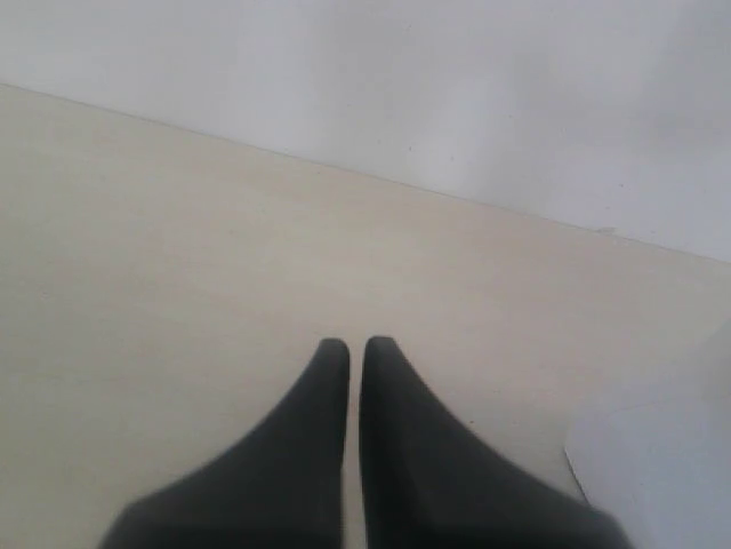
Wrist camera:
Guess how far the spot at pixel column 465, row 175 is from the lens. 71.3 centimetres
Estimate depth: the spot at pixel column 426, row 452. 7.3 centimetres
How far is the spot at pixel column 176, row 388 from where the picture was taken? 36.2 centimetres
Tell me the distance from the viewpoint to the spot at pixel column 233, row 21. 61.8 centimetres
I'm trying to tell which is farther from the camera, the spot at pixel column 716, row 292 or the spot at pixel column 151, row 403. The spot at pixel column 716, row 292
